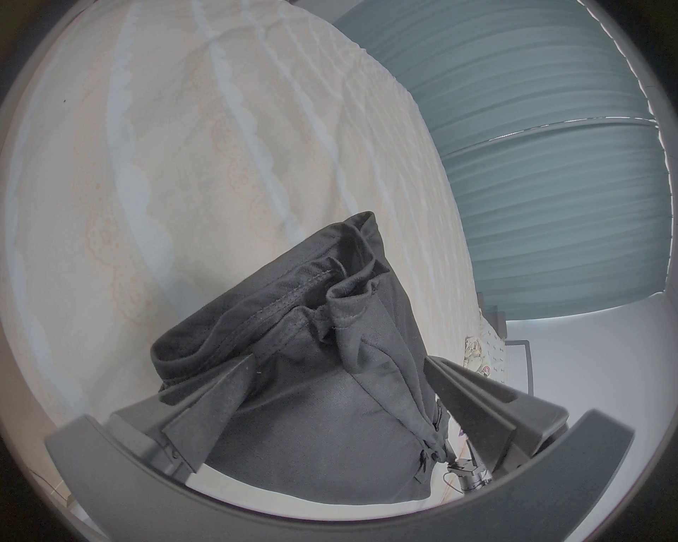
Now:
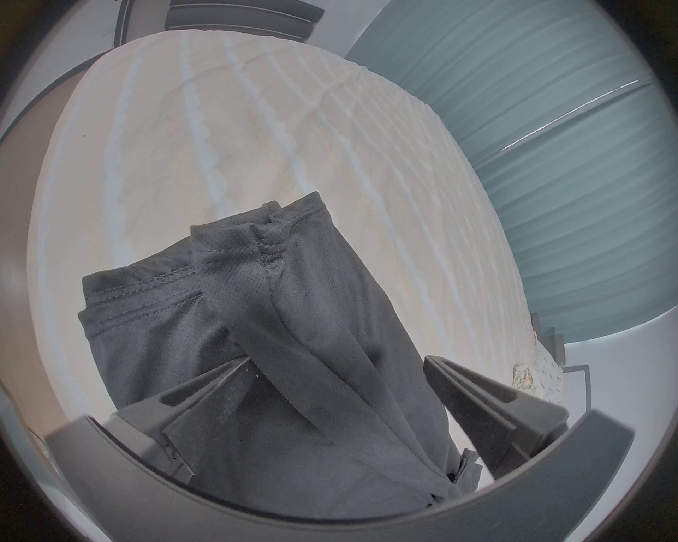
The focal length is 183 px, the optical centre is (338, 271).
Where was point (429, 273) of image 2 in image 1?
[420, 270]
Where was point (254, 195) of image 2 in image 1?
[314, 209]
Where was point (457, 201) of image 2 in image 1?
[433, 199]
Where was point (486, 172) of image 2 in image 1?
[450, 164]
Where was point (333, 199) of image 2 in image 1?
hidden
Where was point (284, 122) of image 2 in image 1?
[322, 118]
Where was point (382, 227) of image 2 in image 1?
[395, 235]
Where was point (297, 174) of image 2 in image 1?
[341, 185]
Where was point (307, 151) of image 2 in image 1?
[344, 157]
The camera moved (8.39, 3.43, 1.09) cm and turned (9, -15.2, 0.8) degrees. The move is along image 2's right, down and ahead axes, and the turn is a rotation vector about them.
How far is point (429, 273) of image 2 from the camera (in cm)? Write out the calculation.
In image 1: (420, 270)
Lens distortion: small
With the camera's turn undone = (420, 270) rotated by (-9, 15.2, -0.8) degrees = (490, 300)
Shift in x = 490 - 429 = 61 px
Pixels from centre = 490 - 338 = 152 px
Depth = (focal length · move right - pixels from centre · move ahead) / shift = (183 · 8.39 - 152 · 1.09) / 61 = (1535.37 - 165.68) / 61 = 1369.69 / 61 = 22.5 cm
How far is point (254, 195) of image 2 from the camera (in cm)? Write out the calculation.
In image 1: (314, 209)
Lens distortion: too large to triangulate
Depth ≈ 13.0 cm
